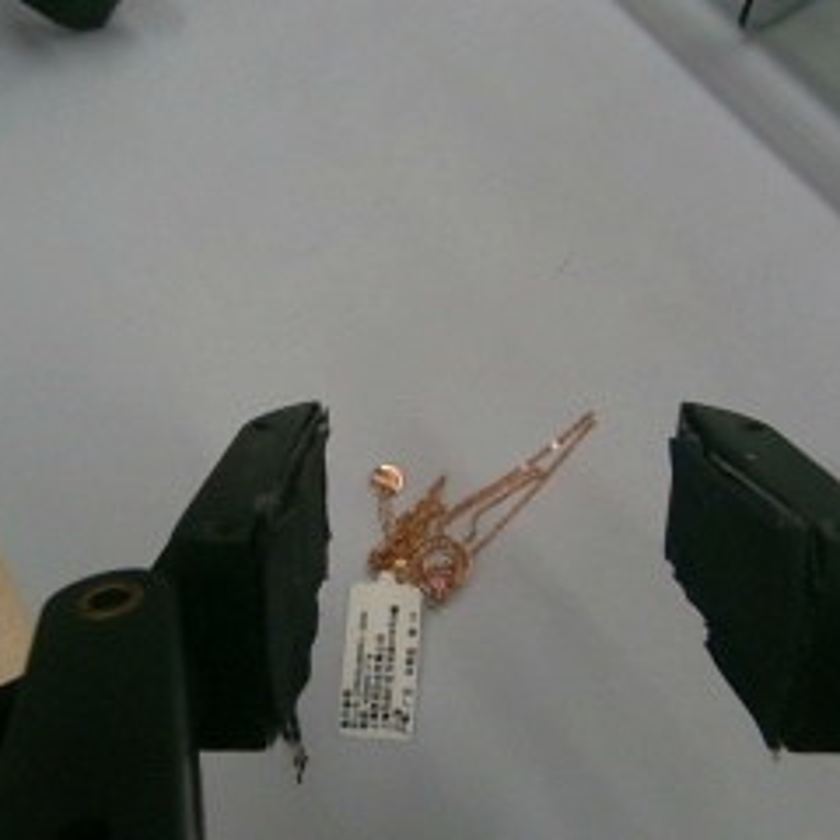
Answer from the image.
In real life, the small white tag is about 33 millimetres long.
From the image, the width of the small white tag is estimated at 15 millimetres.
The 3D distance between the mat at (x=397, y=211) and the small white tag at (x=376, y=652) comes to 106 millimetres.
